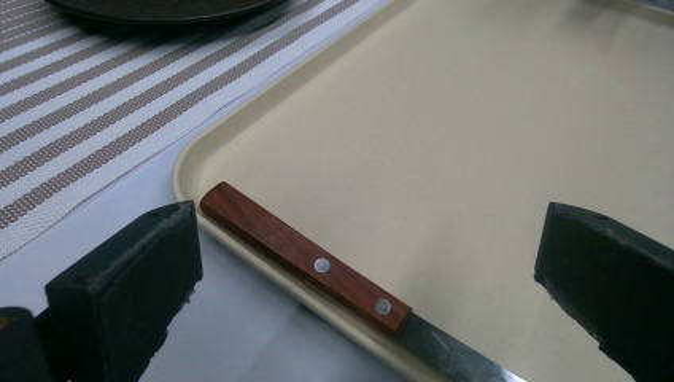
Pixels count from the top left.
how big is the brown wooden handle lengthwise
Round it. My estimate is 10 cm.
Checking: how far is the tray near (480, 110) from my camera right now? Round it. It's roughly 22 cm from the lens.
Could you estimate how far the brown wooden handle is from the camera? Round it. The brown wooden handle sits about 15 cm away.
The brown wooden handle less wide than 3 cm? Yes
How far is the tray near (480, 110) to the brown wooden handle near (239, 215)? Round it. They're about 16 cm apart.
